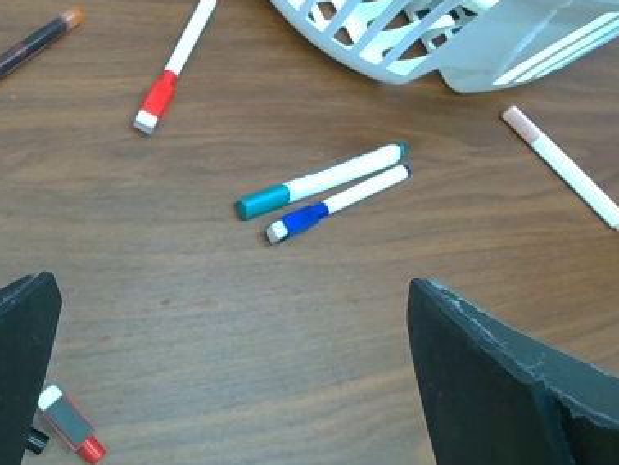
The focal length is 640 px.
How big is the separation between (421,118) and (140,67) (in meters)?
0.196

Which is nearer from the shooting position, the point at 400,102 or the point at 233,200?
the point at 233,200

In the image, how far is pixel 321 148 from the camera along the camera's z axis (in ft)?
1.331

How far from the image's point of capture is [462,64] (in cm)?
40.1

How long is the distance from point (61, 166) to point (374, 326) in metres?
0.199

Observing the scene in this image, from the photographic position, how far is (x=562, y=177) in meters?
0.481

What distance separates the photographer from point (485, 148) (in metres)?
0.462

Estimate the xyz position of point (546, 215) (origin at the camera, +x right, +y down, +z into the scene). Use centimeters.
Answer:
(16.8, -1.3, 46.6)

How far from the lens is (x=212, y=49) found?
1.297 ft

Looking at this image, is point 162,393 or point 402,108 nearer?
point 162,393

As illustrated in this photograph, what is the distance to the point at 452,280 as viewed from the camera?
415 mm

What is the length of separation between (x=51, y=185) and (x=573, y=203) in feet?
1.193

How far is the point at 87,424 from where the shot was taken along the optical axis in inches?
11.58

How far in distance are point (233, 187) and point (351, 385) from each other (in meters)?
0.131

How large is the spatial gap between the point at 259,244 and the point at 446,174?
0.149 metres

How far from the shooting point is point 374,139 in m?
0.424

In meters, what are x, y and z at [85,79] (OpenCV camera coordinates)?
(-0.129, -0.088, 0.354)

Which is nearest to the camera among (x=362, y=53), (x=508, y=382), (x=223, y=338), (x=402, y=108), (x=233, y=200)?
(x=508, y=382)

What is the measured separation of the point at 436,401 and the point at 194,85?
29.7 centimetres

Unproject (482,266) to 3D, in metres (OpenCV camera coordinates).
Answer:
(0.112, 0.021, 0.429)

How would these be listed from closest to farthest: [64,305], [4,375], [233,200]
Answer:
[4,375]
[64,305]
[233,200]

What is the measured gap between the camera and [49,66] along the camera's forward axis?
0.348 meters

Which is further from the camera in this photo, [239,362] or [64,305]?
[239,362]
